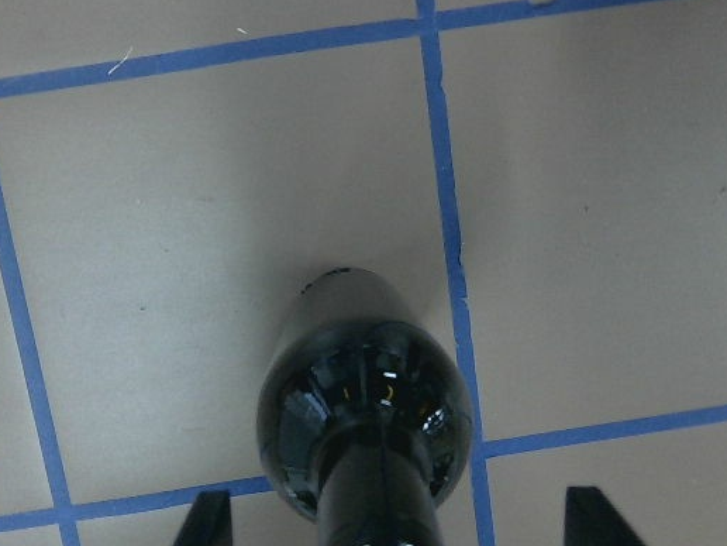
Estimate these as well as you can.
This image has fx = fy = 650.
Question: Please tell me the depth of the spot at pixel 579,473 as seen from the camera.
[A] 65 cm
[B] 39 cm
Answer: B

Question: From the camera, how far is the spot at pixel 145,387?
[A] 36 cm
[B] 22 cm
Answer: A

Question: Find the depth of the spot at pixel 582,375.
[A] 133 cm
[B] 71 cm
[C] 38 cm
[D] 20 cm
Answer: C

Question: Give the 3D distance separating the spot at pixel 607,89 and the spot at pixel 582,375.
[A] 4 cm
[B] 8 cm
[C] 16 cm
[D] 2 cm
Answer: C

Question: What is the true 3D distance from the spot at pixel 641,518 to the spot at pixel 392,208?
[A] 11 cm
[B] 5 cm
[C] 24 cm
Answer: C

Question: Give the depth of the spot at pixel 392,208 relative to the camera.
[A] 221 cm
[B] 120 cm
[C] 65 cm
[D] 36 cm
Answer: D

Question: What is the direct line distance between the spot at pixel 340,483 and the spot at pixel 145,387?
[A] 24 cm
[B] 43 cm
Answer: A

Question: So how far away from us is the spot at pixel 641,518 in this picture?
[A] 39 cm
[B] 19 cm
Answer: A

